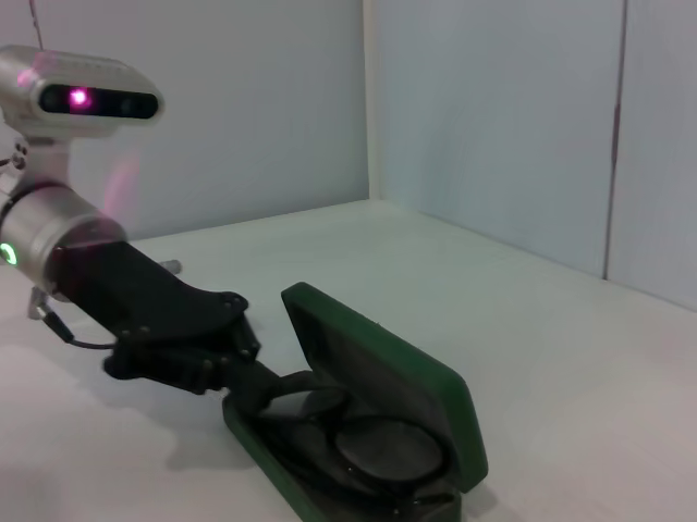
> Farther one, point (265, 225) or point (218, 472)?
point (265, 225)
> What is the Euclidean distance between point (286, 502) and point (643, 335) in meters? A rough figure will do.
0.33
> Estimate the distance that separates point (263, 338) and point (265, 225). (Unit: meters) A rough figure will do.
0.34
> Checking: how far is point (496, 387) from my camera right now in meters? A rough figure will do.
0.47
> Determine whether point (643, 335) is positioned farther from the camera than point (511, 70). Reply YES or NO.
NO
